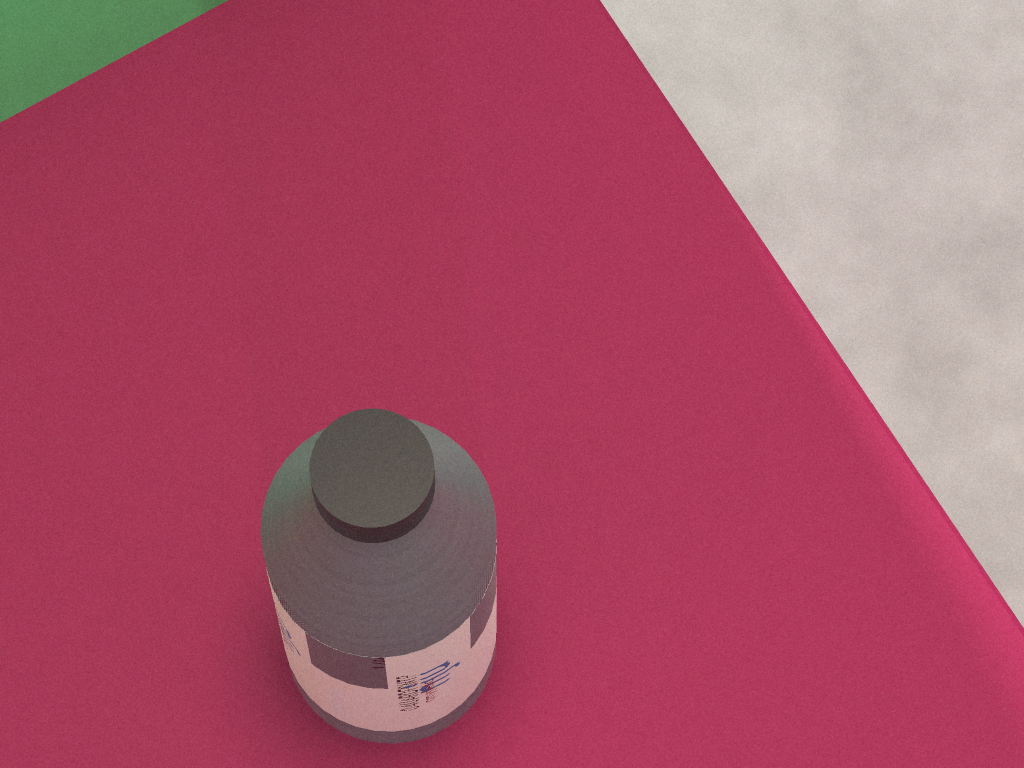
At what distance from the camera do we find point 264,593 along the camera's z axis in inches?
37.83

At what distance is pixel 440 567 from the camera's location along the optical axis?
0.83 m

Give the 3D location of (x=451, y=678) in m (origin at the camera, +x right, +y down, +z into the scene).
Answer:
(-0.016, 0.079, 0.900)

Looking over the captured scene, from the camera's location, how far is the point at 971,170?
1.66 meters

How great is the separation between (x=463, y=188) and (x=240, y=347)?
82mm

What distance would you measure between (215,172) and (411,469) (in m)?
0.23

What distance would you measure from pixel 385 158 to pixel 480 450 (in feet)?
0.32

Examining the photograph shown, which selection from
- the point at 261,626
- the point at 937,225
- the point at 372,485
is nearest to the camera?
the point at 372,485

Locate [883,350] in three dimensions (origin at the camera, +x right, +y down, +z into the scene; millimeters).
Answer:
(180, -16, 1629)

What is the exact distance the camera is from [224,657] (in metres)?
0.95

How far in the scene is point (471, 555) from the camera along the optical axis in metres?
0.84

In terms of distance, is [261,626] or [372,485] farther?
[261,626]

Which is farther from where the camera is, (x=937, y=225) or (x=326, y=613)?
(x=937, y=225)

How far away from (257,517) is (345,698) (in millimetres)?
83

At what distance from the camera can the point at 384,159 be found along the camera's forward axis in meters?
1.00

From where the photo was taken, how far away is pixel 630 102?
1.01 meters

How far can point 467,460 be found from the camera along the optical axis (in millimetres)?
853

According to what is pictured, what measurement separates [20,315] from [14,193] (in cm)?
3.9

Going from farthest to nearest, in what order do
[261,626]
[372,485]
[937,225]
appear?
1. [937,225]
2. [261,626]
3. [372,485]

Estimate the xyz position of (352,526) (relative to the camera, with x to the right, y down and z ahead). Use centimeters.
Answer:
(-3.8, 3.4, 80.1)

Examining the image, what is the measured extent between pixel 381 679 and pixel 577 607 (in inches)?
3.90

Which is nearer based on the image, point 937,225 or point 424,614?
point 424,614

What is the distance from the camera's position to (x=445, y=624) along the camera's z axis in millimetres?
846
